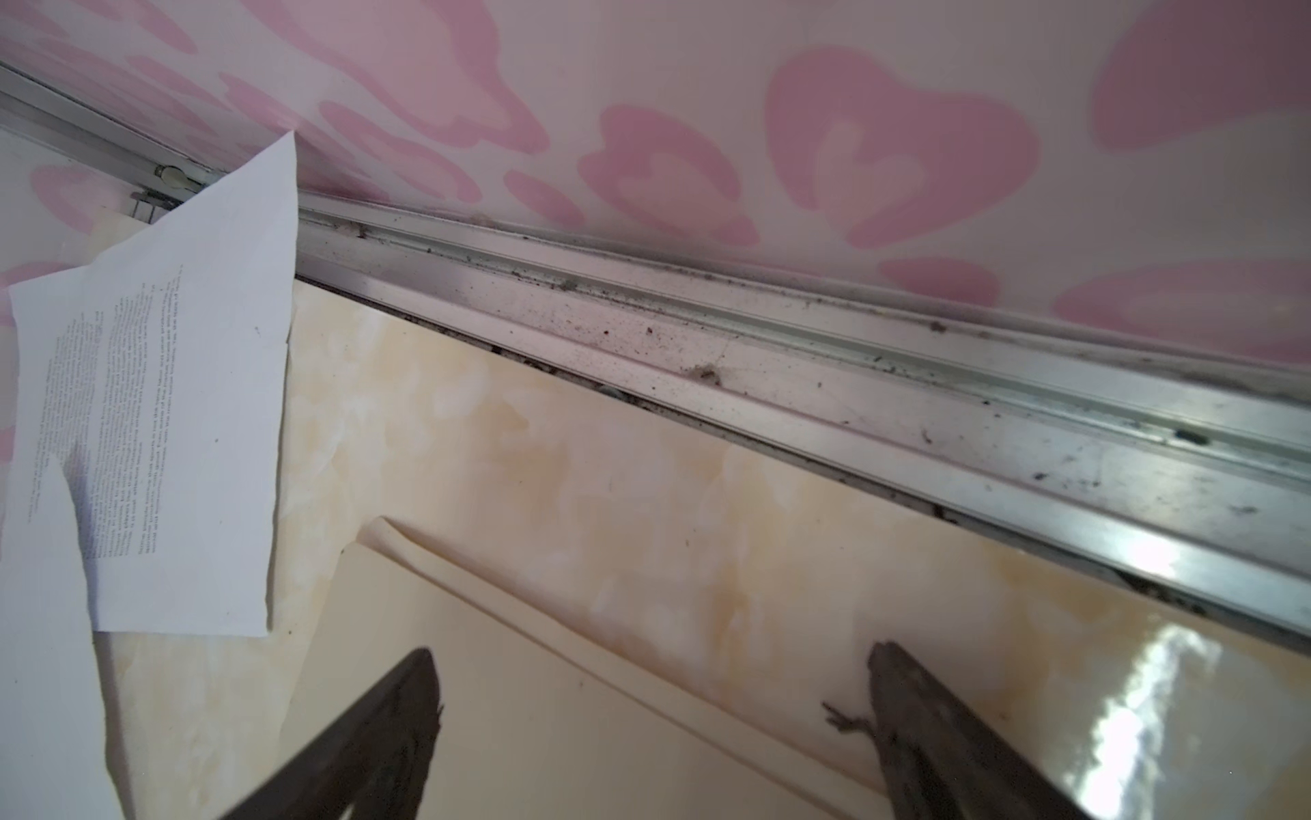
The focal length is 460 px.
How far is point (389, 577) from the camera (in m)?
0.16
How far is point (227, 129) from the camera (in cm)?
24.0
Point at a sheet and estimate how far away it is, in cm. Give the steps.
Location: (152, 334)
Edges: (141, 630), (155, 224)
Span in pixels = √((155 − 141)² + (630 − 224)²) = 406 px
Actual span ≈ 21.1 cm
Distance = focal length × actual span / span in pixels = 460 × 21.1 / 406 = 23.9 cm
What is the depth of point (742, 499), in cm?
11.5
